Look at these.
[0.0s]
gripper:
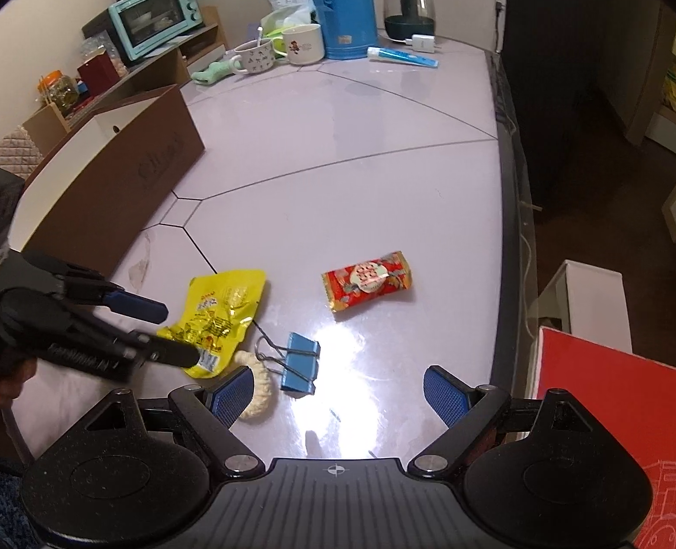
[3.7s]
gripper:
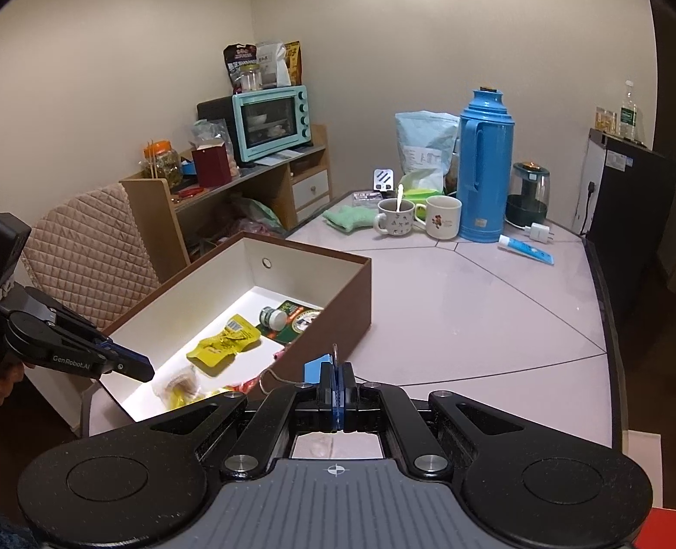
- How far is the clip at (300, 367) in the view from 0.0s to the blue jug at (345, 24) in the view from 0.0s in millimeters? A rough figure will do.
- About 653 mm
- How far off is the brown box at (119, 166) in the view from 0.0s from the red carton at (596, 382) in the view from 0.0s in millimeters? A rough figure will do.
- About 601 mm
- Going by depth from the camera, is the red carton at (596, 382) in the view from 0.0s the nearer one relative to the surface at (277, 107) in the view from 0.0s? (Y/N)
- Y
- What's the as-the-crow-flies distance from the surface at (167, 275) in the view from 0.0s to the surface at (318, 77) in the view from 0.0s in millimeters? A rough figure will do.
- About 465 mm
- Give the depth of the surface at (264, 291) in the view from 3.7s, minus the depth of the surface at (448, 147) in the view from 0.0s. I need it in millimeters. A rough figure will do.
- 215 mm
